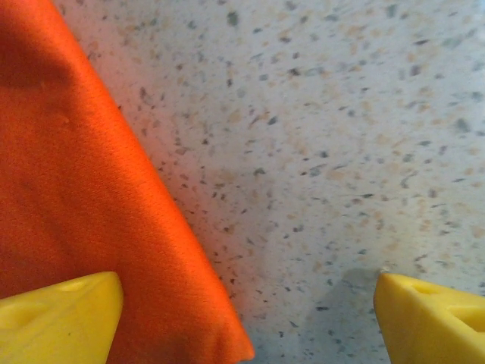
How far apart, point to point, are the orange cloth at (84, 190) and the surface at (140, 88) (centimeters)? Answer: 3.9 centimeters
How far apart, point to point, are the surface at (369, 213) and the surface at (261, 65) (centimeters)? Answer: 5.6 centimeters
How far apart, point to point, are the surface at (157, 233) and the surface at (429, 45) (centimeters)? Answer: 9.5 centimeters
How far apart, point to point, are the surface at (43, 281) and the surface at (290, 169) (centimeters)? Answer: 10.4 centimeters
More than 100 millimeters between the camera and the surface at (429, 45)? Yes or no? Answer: No
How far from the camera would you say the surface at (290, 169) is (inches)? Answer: 3.7 inches
